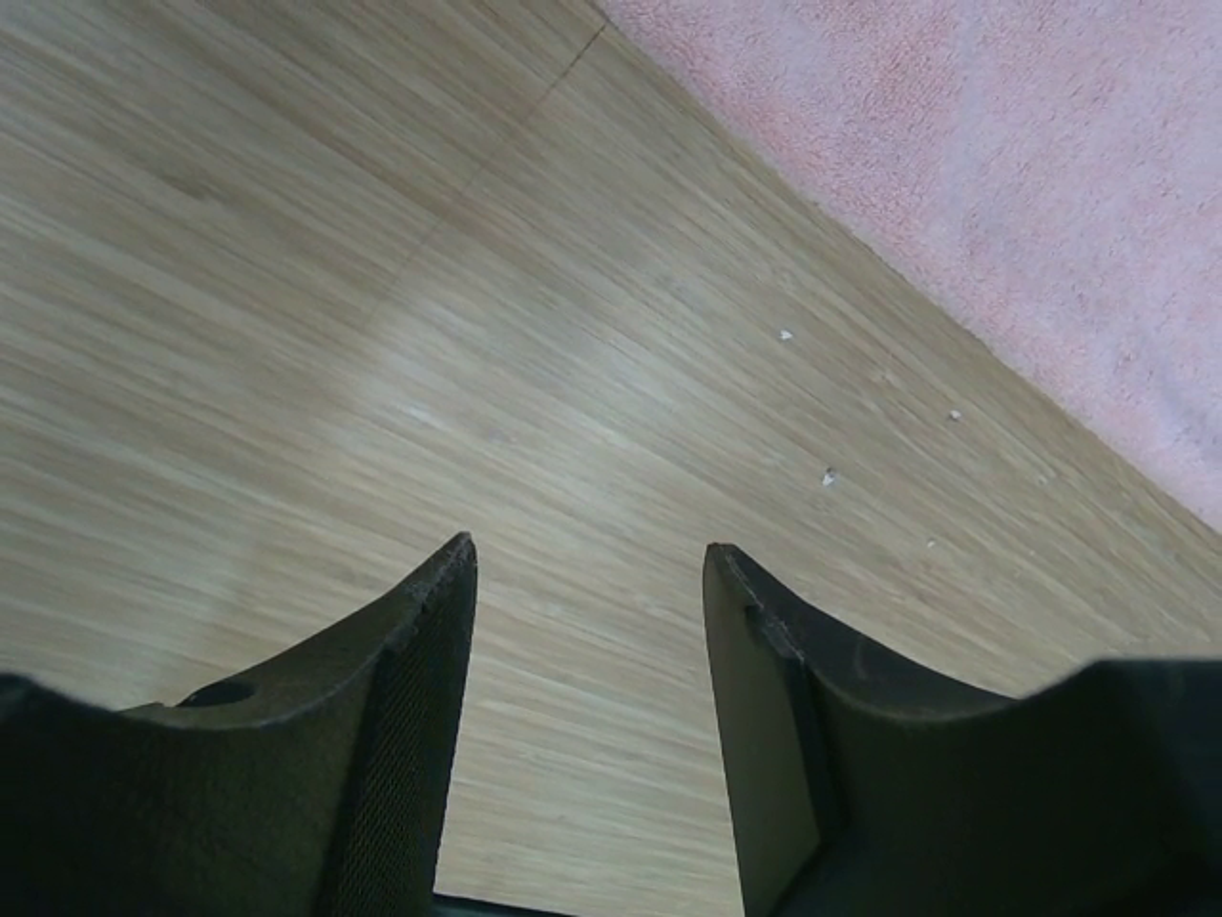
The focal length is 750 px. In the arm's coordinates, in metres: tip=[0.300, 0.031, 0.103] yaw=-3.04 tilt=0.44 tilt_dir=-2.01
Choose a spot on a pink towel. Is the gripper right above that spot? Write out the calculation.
Pink towel: pixel (1020, 151)
Going straight down, the gripper lands at: (525, 380)
Offset right in the picture ≈ 0.153 m
Offset up in the picture ≈ 0.064 m
Picture right, in the arm's axes = (cos(yaw), sin(yaw)) = (cos(-3.04), sin(-3.04)) = (-0.995, -0.101)
Picture up, in the arm's axes = (-sin(yaw), cos(yaw)) = (0.101, -0.995)
Move = offset right * picture right + offset up * picture up = 0.153 * (-0.995, -0.101) + 0.064 * (0.101, -0.995) = (-0.146, -0.079) m
New position = tip + move = (0.300, 0.031) + (-0.146, -0.079) = (0.154, -0.048) m
Length of the move = sqrt((-0.146)^2 + (-0.079)^2) = 0.166 m
Lined up (within 0.02 m)? 0.166 >= 0.02, so no
